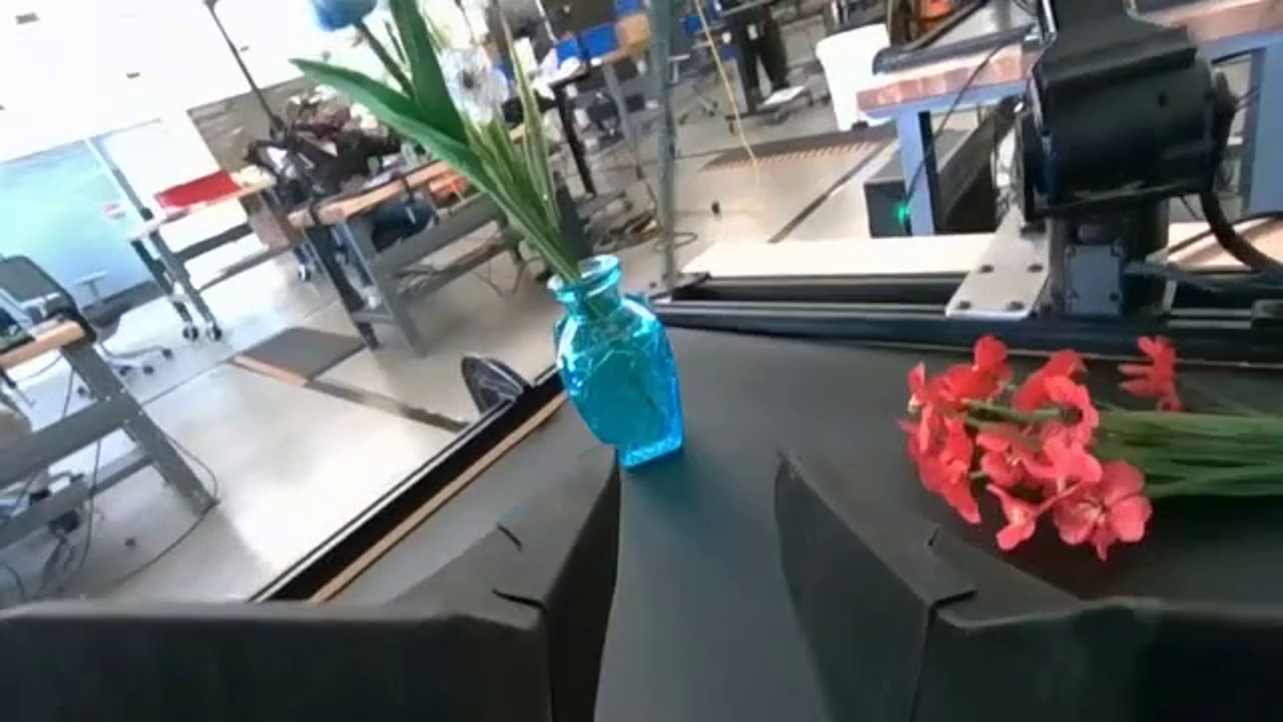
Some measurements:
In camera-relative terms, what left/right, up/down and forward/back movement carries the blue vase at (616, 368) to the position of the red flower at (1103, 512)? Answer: 18.8 centimeters right; 5.3 centimeters down; 14.4 centimeters back
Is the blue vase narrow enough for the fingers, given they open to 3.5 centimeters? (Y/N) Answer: N
